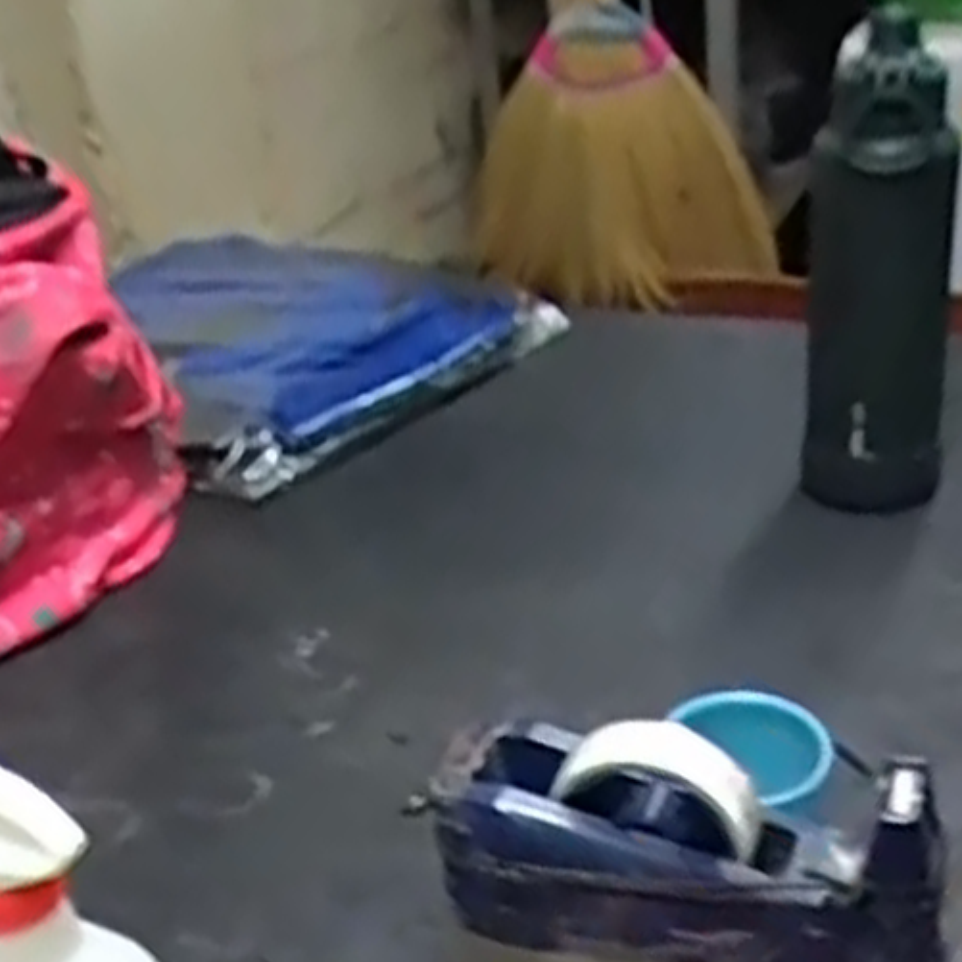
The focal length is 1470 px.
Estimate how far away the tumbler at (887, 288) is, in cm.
94.4
